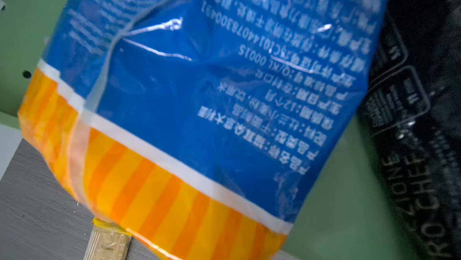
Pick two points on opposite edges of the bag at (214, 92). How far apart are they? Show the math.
True size ~ 13.6 cm
Opposite edges: (63, 9), (328, 155)
Apparent size = sqrt((328 - 63)**2 + (155 - 9)**2) = 303 px
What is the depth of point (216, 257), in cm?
7.1
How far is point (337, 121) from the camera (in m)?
0.07
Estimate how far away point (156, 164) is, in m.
0.07
